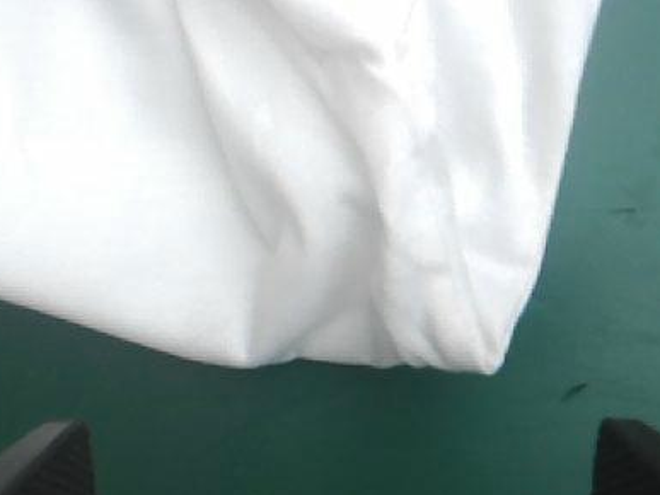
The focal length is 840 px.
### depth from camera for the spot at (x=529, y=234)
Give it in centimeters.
About 17.8 centimeters.

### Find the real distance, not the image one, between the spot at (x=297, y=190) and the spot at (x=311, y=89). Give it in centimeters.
About 2.1 centimeters.

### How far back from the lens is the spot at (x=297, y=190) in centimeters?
About 18.0 centimeters.

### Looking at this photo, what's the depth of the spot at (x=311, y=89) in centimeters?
About 17.6 centimeters.

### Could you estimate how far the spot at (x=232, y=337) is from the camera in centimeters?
About 18.4 centimeters.

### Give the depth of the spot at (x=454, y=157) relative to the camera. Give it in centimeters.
About 17.7 centimeters.

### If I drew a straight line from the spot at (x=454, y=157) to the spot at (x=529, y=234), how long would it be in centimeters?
About 2.3 centimeters.

